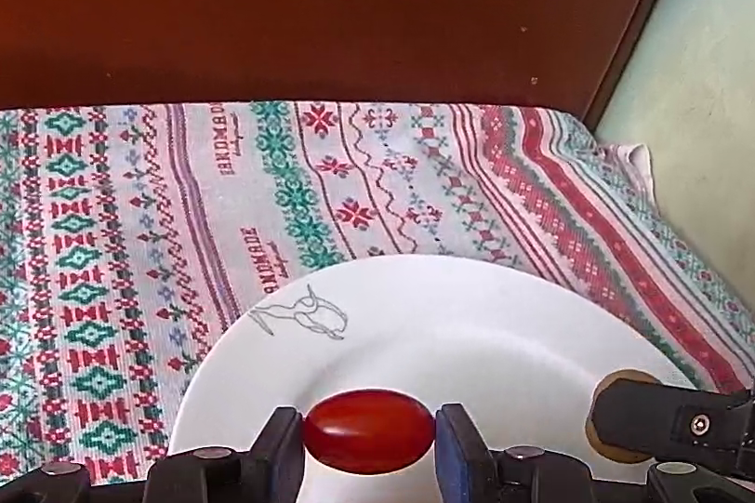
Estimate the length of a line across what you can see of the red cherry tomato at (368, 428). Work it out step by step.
Physical size ≈ 1.8 cm
Edges: (368, 389), (368, 473)
Size in pixels = 473 − 389 = 84 px
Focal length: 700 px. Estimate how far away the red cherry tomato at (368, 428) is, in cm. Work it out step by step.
Distance = focal length × physical size / size in pixels = 700 × 1.8 / 84 = 15.0 cm
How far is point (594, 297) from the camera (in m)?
0.297
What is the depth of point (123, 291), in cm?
22.3
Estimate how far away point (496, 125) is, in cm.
36.3
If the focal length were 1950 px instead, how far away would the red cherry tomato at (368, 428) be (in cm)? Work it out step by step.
Distance = focal length × physical size / size in pixels = 1950 × 1.8 / 84 = 41.8 cm
